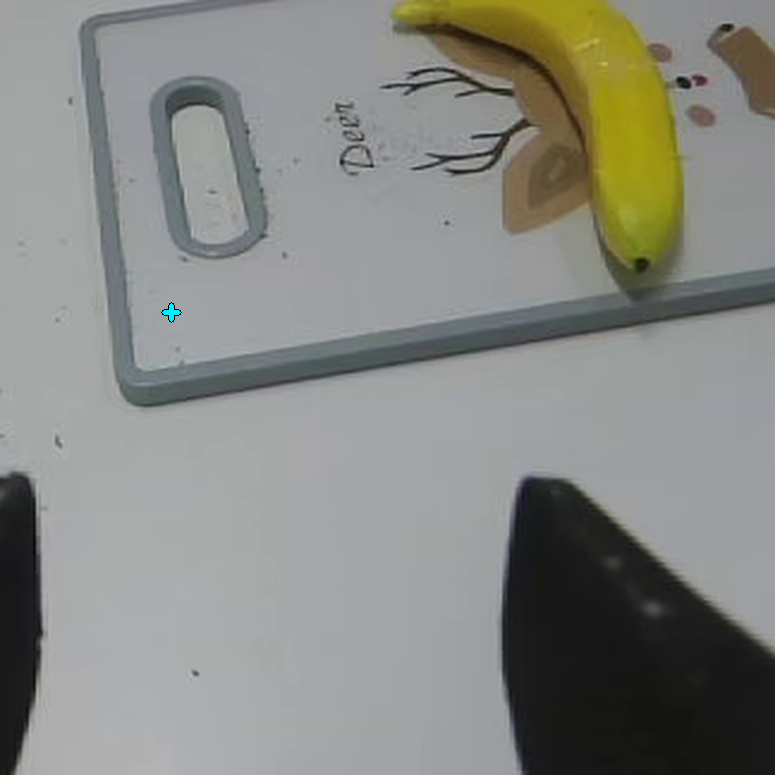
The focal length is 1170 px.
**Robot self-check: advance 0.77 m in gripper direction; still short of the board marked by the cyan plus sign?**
no

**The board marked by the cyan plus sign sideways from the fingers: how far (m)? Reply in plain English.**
I'd say 0.034 m to the left.

